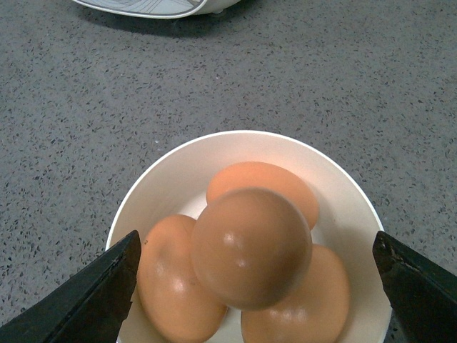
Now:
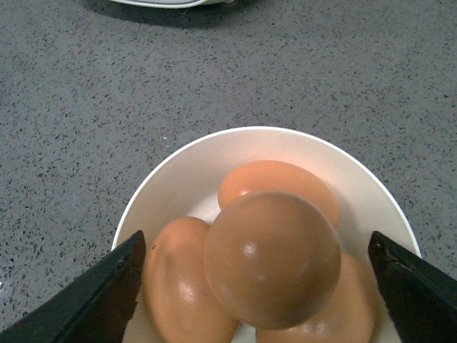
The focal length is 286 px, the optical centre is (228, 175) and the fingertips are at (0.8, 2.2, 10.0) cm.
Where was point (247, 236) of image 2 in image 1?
[228, 227]
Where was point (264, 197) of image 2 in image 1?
[243, 193]
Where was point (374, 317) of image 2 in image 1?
[349, 303]
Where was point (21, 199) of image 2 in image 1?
[18, 200]
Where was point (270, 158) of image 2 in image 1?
[255, 159]
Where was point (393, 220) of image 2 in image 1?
[366, 215]
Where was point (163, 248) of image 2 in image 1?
[154, 243]
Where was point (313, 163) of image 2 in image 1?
[295, 164]
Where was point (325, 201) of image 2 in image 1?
[304, 198]
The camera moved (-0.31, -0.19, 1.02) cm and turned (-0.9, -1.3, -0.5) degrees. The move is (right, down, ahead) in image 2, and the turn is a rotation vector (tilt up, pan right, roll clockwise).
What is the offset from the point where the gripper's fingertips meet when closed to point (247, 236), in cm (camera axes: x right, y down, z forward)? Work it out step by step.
In image 1: (228, 227)
Lens distortion: small
With the camera's turn undone = (228, 227) rotated by (0.9, 1.3, 0.5) degrees = (234, 222)
Shift in y = 222 - 236 = -14 px
Pixels from centre = 222 - 175 = 47 px
Depth = (focal length × move down - pixels from centre × move ahead) / shift = (286 × (-0.19) - 47 × 1.02) / (-14) = (-54.34 - 47.94) / (-14) = -102.28 / (-14) = 7.3 cm
Right of the camera = (x - centre x) × depth / focal length = (247 - 228) × 7.3 / 286 = 0.5 cm
Down from the camera = (y - centre y) × depth / focal length = (236 - 175) × 7.3 / 286 = 1.6 cm
Offset = (right, down, depth) - fingertips = (0.5, 1.6, 7.3) - (0.8, 2.2, 10.0) = (-0.3, -0.6, -2.7) cm
Would the fingertips close on that exact spot? no
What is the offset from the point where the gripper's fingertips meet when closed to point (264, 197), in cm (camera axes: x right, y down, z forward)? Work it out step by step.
In image 1: (243, 193)
Lens distortion: small
With the camera's turn undone = (243, 193) rotated by (0.9, 1.3, 0.5) degrees = (249, 189)
Shift in x = 249 - 264 = -15 px
Pixels from centre = 249 - 228 = 21 px
Depth = (focal length × move right - pixels from centre × move ahead) / shift = (286 × (-0.31) - 21 × 1.02) / (-15) = (-88.66 - 21.42) / (-15) = -110.08 / (-15) = 7.3 cm
Right of the camera = (x - centre x) × depth / focal length = (264 - 228) × 7.3 / 286 = 0.9 cm
Down from the camera = (y - centre y) × depth / focal length = (197 - 175) × 7.3 / 286 = 0.6 cm
Offset = (right, down, depth) - fingertips = (0.9, 0.6, 7.3) - (0.8, 2.2, 10.0) = (0.1, -1.6, -2.7) cm
Would the fingertips close on that exact spot? no
